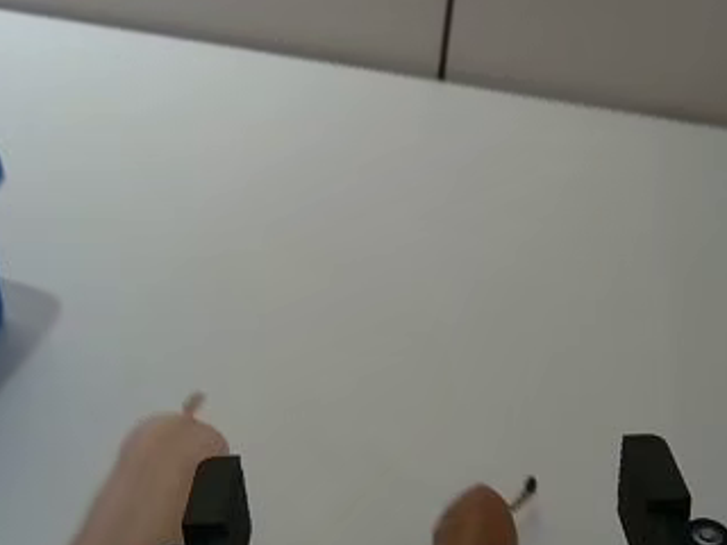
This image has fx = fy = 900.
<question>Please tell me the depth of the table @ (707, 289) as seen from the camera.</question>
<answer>Approx. 38.8 cm.</answer>
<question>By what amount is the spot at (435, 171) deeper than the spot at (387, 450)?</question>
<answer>Approx. 14.2 cm.</answer>
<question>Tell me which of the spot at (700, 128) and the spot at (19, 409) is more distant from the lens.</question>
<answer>The spot at (700, 128).</answer>
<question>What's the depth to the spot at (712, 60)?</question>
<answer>Approx. 48.5 cm.</answer>
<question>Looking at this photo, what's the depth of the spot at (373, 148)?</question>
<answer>Approx. 46.6 cm.</answer>
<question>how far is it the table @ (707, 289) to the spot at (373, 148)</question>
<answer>Approx. 18.1 cm.</answer>
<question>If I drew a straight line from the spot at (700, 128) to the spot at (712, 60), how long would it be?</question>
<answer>Approx. 4.0 cm.</answer>
